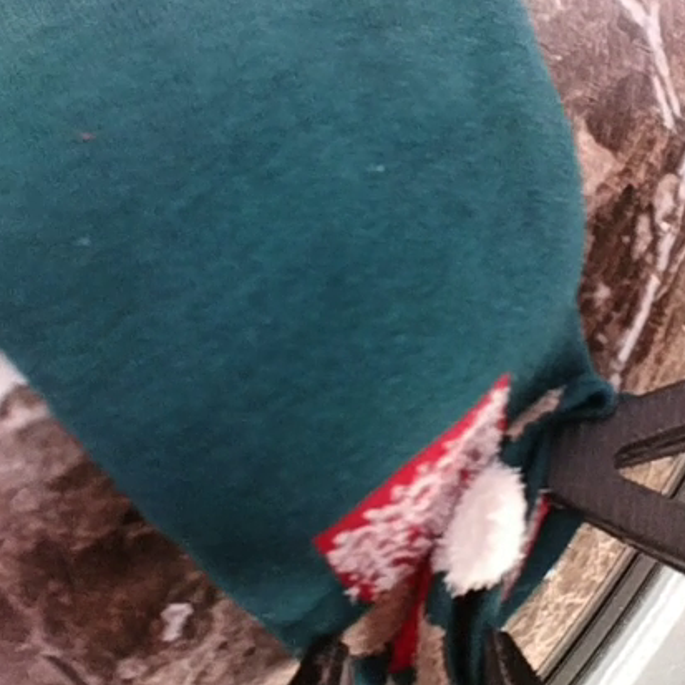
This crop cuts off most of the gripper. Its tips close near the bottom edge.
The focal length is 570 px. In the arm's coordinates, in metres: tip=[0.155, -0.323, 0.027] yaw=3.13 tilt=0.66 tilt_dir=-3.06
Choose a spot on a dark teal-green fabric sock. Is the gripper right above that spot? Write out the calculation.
Dark teal-green fabric sock: at (254, 204)
Going straight down, the gripper lands at: (413, 654)
Gap right in the image: about -0.016 m
Gap up in the image: about 0.075 m
Image right, in the arm's axes = (cos(yaw), sin(yaw)) = (cos(3.13), sin(3.13)) = (-1.000, 0.012)
Image up, in the arm's axes = (-sin(yaw), cos(yaw)) = (-0.012, -1.000)
Move = gap right * image right + gap up * image up = -0.016 * (-1.000, 0.012) + 0.075 * (-0.012, -1.000) = (0.015, -0.075) m
New position = tip + move = (0.155, -0.323) + (0.015, -0.075) = (0.170, -0.398) m
Length of the move = sqrt(0.015^2 + (-0.075)^2) = 0.076 m
Lined up (within 0.02 m)? 0.076 >= 0.02, so no
